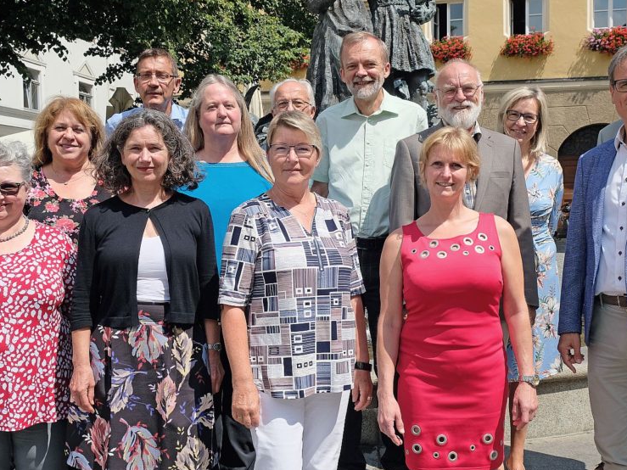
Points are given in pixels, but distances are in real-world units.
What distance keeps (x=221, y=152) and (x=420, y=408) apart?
59.9 inches

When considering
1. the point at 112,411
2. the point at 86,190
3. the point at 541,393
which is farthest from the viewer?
the point at 541,393

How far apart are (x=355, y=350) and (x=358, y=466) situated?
102cm

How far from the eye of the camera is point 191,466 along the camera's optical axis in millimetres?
2886

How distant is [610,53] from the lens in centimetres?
2106

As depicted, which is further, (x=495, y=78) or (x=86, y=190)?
(x=495, y=78)

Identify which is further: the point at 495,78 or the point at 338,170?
the point at 495,78

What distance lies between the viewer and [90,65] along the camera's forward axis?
32657 mm

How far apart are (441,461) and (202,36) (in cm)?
1445

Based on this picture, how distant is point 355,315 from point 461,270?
1.51 ft

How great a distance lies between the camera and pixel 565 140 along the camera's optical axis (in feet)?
70.9

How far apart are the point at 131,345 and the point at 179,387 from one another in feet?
0.81

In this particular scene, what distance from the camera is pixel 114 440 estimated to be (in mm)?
2830

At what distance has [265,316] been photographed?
2808 millimetres

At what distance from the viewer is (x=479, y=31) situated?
21889mm

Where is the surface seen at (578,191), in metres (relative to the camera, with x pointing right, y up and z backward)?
(1.17, 0.19, -3.28)

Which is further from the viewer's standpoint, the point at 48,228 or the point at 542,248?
the point at 542,248

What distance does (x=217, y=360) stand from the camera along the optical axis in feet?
9.89

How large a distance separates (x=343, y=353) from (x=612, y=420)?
1183 millimetres

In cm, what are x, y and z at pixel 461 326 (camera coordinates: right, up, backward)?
(56, -35, -281)

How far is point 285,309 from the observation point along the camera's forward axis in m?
2.79

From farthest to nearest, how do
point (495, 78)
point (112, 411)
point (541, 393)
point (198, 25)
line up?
point (495, 78) → point (198, 25) → point (541, 393) → point (112, 411)

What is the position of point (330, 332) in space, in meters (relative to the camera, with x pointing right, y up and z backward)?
(0.06, -0.37, -2.85)
